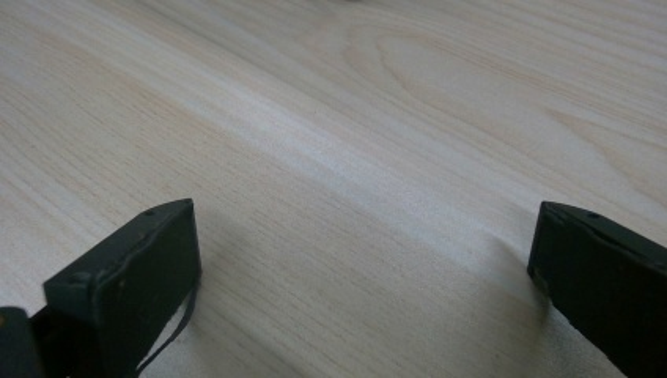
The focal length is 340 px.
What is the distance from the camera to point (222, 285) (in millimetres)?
96

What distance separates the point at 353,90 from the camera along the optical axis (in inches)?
5.07

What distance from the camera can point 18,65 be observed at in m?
0.135

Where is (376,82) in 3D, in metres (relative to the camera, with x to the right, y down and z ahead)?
(0.017, -0.041, 0.131)

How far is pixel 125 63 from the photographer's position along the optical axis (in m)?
0.136

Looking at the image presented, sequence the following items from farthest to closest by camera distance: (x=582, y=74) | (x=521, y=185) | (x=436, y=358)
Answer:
1. (x=582, y=74)
2. (x=521, y=185)
3. (x=436, y=358)

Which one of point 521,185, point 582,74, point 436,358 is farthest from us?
point 582,74

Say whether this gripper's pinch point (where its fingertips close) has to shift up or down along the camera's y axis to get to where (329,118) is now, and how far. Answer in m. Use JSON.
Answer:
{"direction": "up", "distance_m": 0.032}

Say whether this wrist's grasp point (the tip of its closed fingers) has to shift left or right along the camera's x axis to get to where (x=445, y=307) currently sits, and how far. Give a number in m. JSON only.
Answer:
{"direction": "right", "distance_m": 0.022}

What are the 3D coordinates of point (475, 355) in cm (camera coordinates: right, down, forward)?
(3.7, 4.3, 8.8)

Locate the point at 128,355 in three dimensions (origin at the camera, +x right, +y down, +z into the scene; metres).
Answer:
(-0.035, 0.028, 0.058)

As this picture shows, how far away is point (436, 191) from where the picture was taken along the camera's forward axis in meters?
0.109

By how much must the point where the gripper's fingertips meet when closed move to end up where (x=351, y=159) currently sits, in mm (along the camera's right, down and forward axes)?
(-3, -16, 2)

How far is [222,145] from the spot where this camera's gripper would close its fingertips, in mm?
52

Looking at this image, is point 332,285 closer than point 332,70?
Yes

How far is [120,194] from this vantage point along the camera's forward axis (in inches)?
4.29

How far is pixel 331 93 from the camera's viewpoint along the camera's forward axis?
0.128 metres

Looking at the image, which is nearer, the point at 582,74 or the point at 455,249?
the point at 455,249

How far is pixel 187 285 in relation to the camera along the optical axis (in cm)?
8.0

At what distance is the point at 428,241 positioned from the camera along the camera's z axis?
102mm

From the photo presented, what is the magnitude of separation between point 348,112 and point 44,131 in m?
0.108

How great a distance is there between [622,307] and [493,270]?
0.120 ft

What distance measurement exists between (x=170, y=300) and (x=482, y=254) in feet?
0.271

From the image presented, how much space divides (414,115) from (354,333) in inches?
3.00

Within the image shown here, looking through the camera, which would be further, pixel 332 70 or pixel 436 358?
pixel 332 70

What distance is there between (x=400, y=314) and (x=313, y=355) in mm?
25
